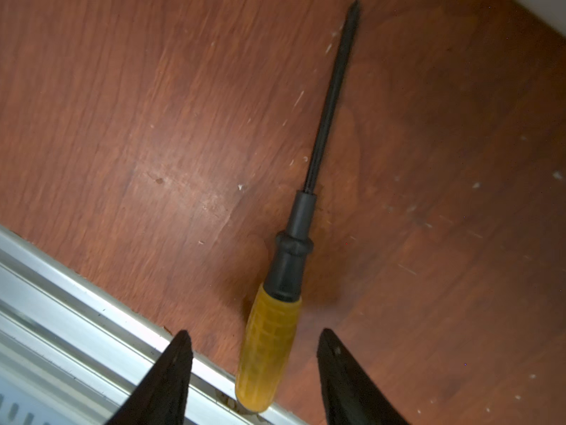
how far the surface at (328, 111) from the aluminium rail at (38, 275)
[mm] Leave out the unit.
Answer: 170
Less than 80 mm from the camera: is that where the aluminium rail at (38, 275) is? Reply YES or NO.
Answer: NO
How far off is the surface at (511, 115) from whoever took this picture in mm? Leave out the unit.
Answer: 98
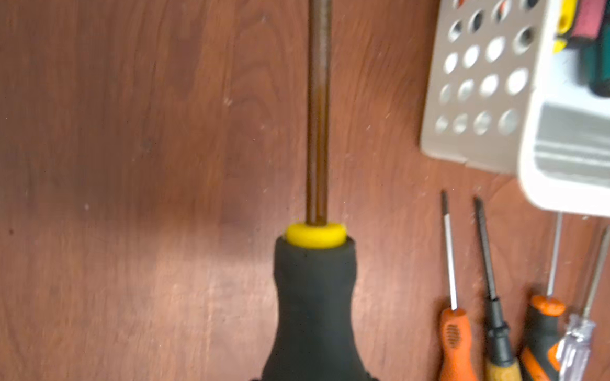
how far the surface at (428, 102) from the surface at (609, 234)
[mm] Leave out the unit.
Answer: 181
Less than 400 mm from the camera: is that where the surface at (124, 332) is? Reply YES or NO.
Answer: YES
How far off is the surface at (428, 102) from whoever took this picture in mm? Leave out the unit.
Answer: 199
